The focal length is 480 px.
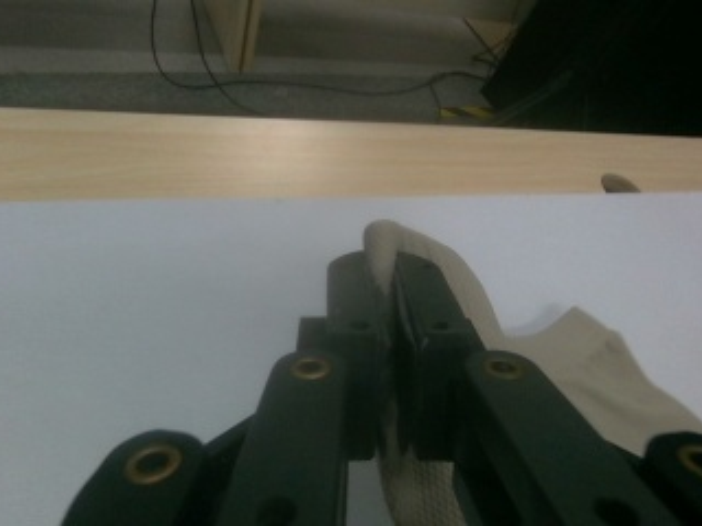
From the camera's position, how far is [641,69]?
1.249 meters

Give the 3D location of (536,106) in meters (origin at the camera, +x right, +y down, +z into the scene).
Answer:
(0.580, -0.492, 1.510)

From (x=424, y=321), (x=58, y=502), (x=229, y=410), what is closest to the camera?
(x=424, y=321)

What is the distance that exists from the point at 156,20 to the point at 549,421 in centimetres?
175.6

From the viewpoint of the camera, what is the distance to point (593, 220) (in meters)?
0.387

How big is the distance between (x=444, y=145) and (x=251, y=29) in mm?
1194

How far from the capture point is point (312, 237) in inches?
11.28

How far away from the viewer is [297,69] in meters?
1.583

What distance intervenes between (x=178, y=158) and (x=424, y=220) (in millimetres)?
171

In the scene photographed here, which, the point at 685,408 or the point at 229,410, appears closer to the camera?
the point at 229,410

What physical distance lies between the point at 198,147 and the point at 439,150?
0.666ft

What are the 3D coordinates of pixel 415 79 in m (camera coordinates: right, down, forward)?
(0.241, -0.685, 1.787)

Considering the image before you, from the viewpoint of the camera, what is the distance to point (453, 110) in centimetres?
172.6

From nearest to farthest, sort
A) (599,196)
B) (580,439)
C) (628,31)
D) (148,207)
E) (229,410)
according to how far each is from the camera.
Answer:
1. (580,439)
2. (229,410)
3. (148,207)
4. (599,196)
5. (628,31)

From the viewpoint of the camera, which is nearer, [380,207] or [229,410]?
[229,410]

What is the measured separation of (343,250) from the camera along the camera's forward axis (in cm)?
28.7

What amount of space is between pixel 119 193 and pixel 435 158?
248 mm

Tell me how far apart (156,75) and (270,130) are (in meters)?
1.189

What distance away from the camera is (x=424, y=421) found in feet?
0.264

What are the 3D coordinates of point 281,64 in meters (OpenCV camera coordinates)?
(-0.230, -0.659, 1.570)

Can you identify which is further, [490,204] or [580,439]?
[490,204]

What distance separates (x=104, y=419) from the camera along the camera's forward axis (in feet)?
0.636

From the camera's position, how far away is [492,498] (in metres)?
0.066
